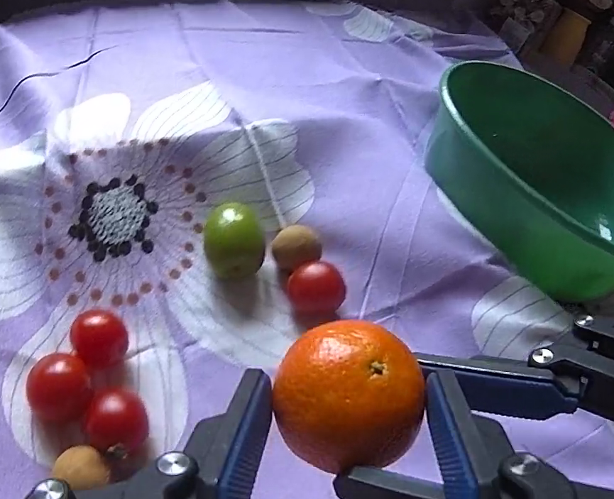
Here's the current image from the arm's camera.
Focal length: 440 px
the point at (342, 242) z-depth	23.9 cm
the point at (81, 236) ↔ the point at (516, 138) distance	33.9 cm
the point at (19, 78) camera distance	27.7 cm
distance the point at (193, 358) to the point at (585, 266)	20.8 cm
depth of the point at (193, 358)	19.1 cm
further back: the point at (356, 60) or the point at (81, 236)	the point at (356, 60)
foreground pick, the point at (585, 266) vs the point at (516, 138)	the point at (585, 266)
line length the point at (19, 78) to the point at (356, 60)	31.2 cm
